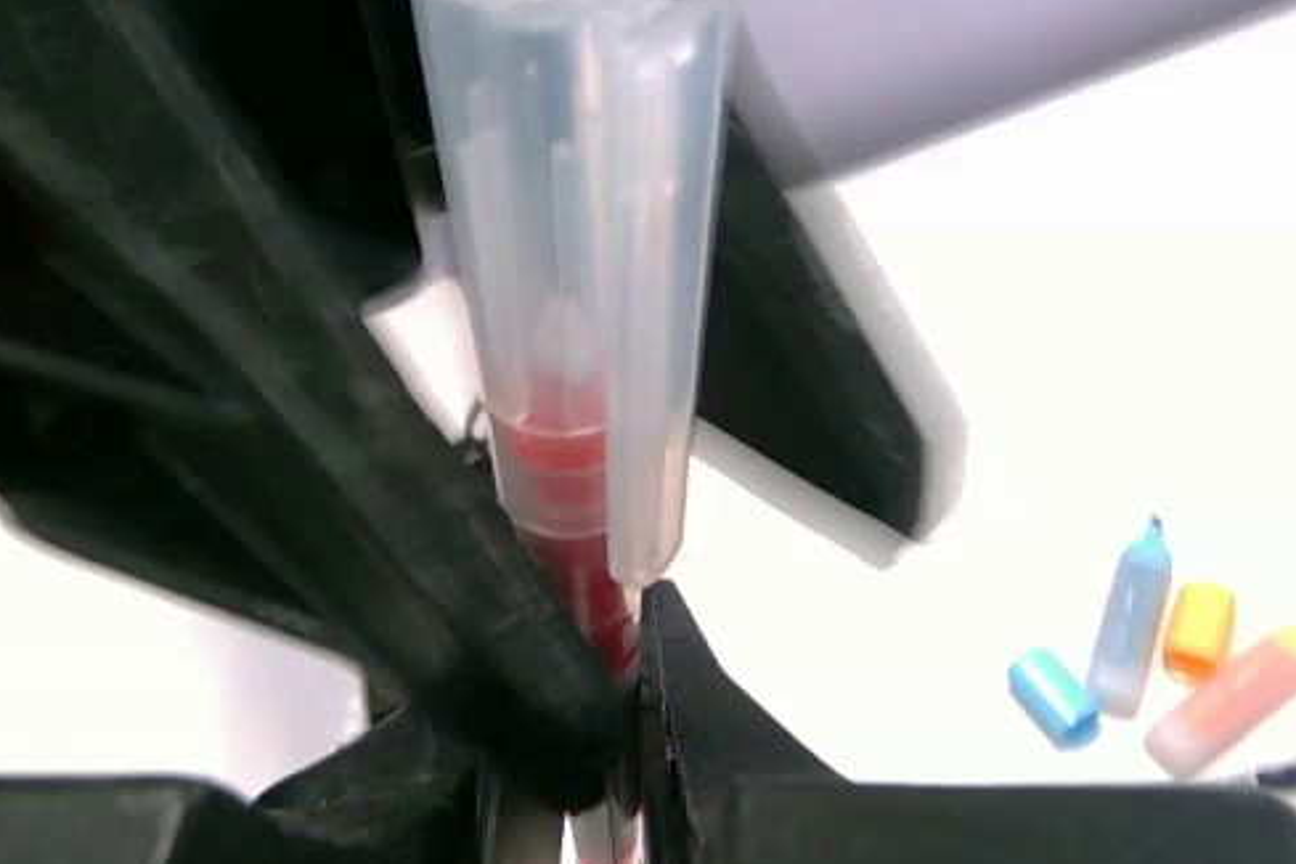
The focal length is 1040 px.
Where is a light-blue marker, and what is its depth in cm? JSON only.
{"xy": [1138, 597], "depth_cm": 48.3}
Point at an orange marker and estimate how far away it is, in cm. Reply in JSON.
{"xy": [1249, 687], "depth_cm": 44.6}
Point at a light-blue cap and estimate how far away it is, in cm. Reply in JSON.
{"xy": [1056, 701], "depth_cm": 46.1}
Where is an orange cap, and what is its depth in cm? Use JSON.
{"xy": [1201, 616], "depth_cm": 46.5}
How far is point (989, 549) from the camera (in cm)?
53.2
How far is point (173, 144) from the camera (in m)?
0.07
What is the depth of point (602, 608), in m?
0.10
